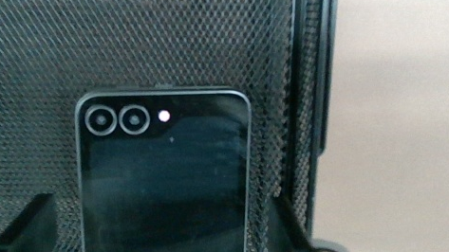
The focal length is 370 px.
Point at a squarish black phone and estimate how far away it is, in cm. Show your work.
Pixel: (164, 181)
Edges: (78, 184), (248, 177)
Size in the image = sqrt((248 - 78)**2 + (184 - 177)**2) = 170 px
Actual size ~ 8.4 cm
Depth = focal length * actual size / size in the image = 370 * 8.4 / 170 = 18.3 cm
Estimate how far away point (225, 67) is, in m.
0.281
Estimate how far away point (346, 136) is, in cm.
30.3
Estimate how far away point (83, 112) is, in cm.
17.3
